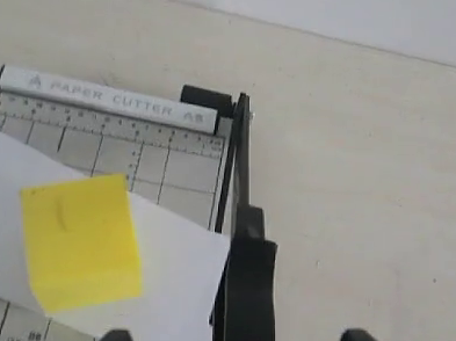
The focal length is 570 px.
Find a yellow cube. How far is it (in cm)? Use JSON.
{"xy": [82, 255], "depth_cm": 32.3}
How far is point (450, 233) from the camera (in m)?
0.468
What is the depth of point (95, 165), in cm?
41.1
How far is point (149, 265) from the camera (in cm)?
38.7
